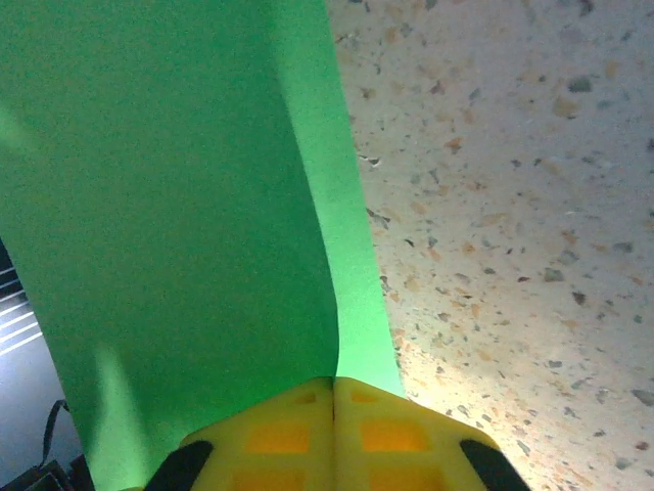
Is my end effector aligned on the green paper at [173, 205] inside 2.6 centimeters? True or false?
=> False.
If I'm looking through this camera, how far away is the green paper at [173, 205], in cm?
=> 8.9
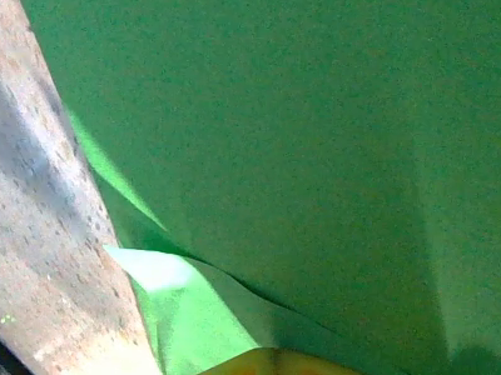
If I'm looking through this camera, how far away is the green sheet at [346, 113], in cm?
=> 5.4
